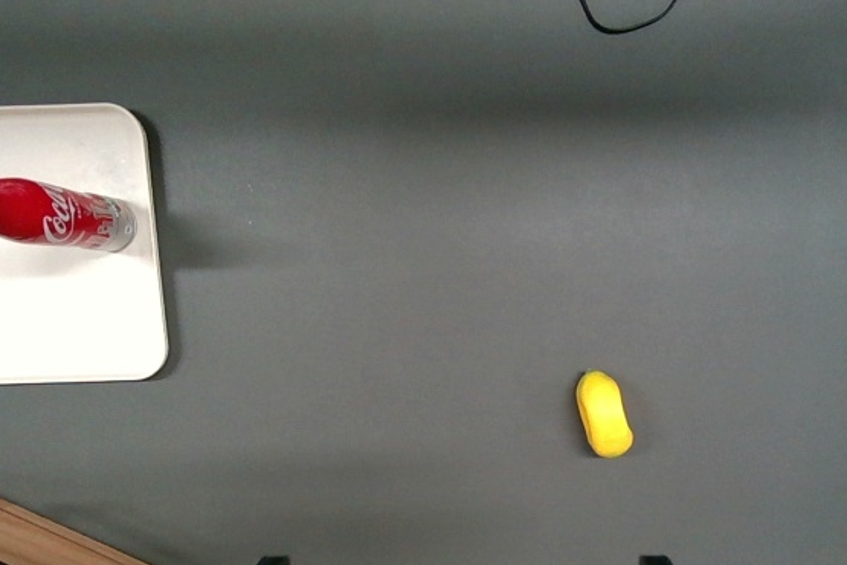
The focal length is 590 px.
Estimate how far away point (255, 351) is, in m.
0.591
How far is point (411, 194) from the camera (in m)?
0.572
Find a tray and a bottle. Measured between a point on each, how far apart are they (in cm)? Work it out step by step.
Tray: pixel (83, 315), depth ≈ 58.5 cm
Bottle: pixel (41, 213), depth ≈ 46.4 cm
Offset in the image plane ≈ 8.9 cm
Depth offset = 58.5 - 46.4 = 12.1 cm
Straight-line distance = √(offset in the image plane² + depth offset²) = √(8.9² + 12.1²) = 15.0 cm
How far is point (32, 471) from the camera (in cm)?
60.7
